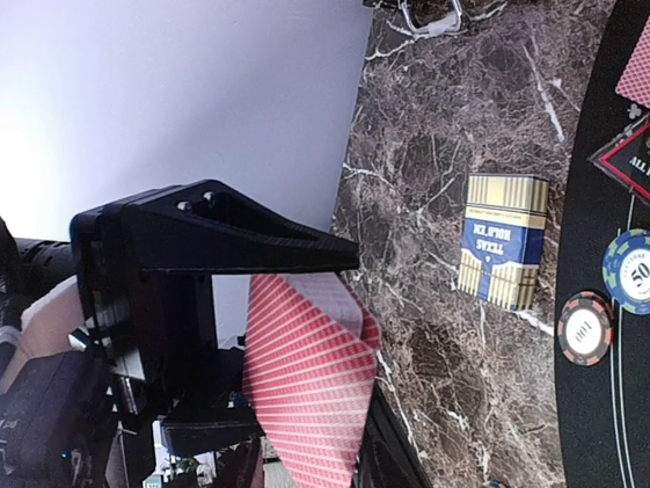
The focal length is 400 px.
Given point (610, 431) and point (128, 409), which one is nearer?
point (128, 409)

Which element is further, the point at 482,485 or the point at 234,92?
the point at 234,92

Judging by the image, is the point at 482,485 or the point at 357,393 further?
the point at 482,485

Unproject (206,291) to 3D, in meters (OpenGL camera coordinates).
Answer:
(-0.057, -0.023, -0.185)

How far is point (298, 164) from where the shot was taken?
61.7 centimetres

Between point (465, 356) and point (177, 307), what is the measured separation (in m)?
0.244

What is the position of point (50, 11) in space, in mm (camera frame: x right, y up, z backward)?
(-383, 335, -401)

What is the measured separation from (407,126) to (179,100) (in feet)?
1.078

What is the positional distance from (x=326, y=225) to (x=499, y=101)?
43.0cm

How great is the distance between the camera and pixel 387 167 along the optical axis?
45.4 cm

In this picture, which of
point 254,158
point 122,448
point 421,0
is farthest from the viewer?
point 122,448

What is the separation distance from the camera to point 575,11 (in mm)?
199

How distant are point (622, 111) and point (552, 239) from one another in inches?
3.75

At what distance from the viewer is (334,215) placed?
610 millimetres

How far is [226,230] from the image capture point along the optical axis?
0.126 m

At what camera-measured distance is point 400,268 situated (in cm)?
42.0

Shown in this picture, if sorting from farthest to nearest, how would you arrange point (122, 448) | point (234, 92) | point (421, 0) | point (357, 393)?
point (122, 448)
point (234, 92)
point (421, 0)
point (357, 393)

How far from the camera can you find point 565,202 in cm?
21.9

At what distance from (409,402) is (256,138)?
1.395 feet

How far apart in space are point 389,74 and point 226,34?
241 mm

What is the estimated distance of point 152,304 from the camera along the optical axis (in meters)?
0.136

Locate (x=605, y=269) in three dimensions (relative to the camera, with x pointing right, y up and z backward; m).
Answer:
(0.158, -0.013, -0.186)

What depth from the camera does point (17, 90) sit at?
0.435m
